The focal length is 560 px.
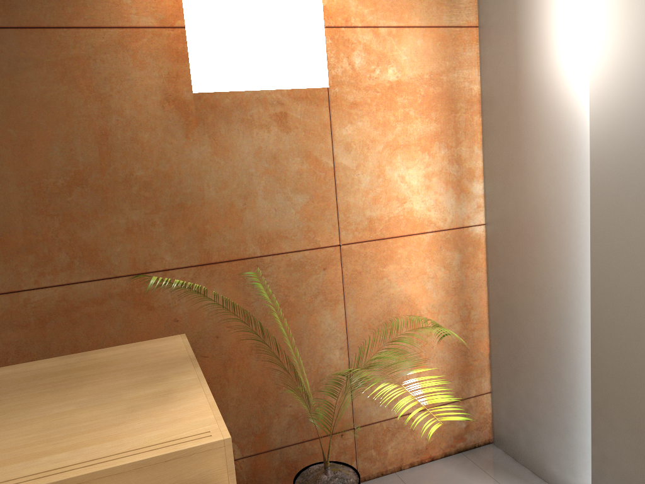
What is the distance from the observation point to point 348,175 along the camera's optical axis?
257 cm

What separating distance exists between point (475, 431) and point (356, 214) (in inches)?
54.5

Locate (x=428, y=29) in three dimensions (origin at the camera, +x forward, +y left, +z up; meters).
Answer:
(2.63, -0.50, 1.00)

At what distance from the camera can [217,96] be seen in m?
2.33

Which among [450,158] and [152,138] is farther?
[450,158]

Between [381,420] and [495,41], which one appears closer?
[495,41]

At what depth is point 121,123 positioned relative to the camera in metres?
2.21

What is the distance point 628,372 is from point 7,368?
91.1 inches

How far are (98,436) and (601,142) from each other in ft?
6.16

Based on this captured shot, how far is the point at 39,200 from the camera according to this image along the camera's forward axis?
2.14m

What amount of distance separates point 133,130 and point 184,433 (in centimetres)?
126

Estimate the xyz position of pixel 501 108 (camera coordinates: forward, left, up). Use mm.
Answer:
(2636, -843, 629)

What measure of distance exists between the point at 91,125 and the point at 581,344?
2.19m

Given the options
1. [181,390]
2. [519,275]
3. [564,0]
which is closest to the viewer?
[181,390]

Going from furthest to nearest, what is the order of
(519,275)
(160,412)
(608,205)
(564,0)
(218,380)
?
(519,275) → (218,380) → (564,0) → (608,205) → (160,412)

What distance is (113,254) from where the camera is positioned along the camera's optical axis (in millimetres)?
2257

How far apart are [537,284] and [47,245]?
2097 mm

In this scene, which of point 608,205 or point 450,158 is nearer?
point 608,205

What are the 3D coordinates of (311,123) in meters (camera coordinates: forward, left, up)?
(2.48, 0.05, 0.53)

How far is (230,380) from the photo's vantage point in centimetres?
250

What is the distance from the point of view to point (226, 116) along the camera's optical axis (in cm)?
235

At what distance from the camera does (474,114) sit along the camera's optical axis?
277 centimetres

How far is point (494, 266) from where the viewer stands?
2837mm
